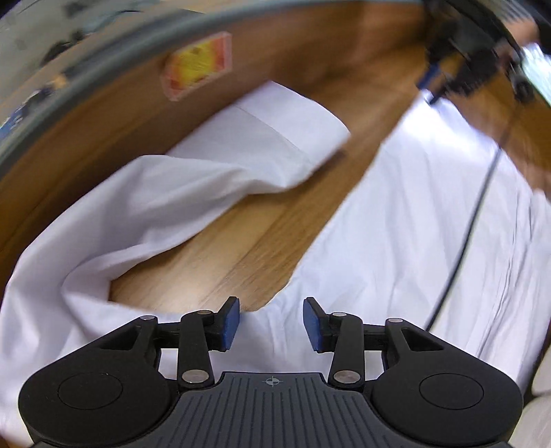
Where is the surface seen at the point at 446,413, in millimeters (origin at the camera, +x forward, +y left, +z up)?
(38, -40, -42)

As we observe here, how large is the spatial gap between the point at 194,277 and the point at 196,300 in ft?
0.067

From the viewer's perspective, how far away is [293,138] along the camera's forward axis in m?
0.233

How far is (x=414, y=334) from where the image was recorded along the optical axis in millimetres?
79

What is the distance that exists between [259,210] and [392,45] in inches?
18.62

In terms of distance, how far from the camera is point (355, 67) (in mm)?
345

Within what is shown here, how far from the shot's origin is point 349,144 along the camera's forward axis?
0.287 meters

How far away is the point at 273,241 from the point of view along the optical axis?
235mm

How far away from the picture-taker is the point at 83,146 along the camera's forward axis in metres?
0.128

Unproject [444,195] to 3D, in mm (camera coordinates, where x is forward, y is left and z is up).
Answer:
(248, -198, 46)

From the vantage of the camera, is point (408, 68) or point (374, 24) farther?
point (408, 68)

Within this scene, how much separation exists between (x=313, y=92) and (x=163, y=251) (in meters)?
0.272

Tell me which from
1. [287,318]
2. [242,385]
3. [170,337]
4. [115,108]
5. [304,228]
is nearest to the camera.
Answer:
[242,385]

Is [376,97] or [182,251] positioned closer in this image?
[182,251]

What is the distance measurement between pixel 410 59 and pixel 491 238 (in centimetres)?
42.2

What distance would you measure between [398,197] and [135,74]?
25.6 cm

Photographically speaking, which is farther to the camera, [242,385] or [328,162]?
[328,162]

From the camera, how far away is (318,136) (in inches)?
9.39

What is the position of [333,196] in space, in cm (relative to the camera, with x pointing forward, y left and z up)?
(25.9, -6.1, 4.0)

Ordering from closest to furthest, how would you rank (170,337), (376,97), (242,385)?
(242,385) < (170,337) < (376,97)

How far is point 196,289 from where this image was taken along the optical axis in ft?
0.681

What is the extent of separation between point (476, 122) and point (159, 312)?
0.611 m

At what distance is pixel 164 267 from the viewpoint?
211 mm
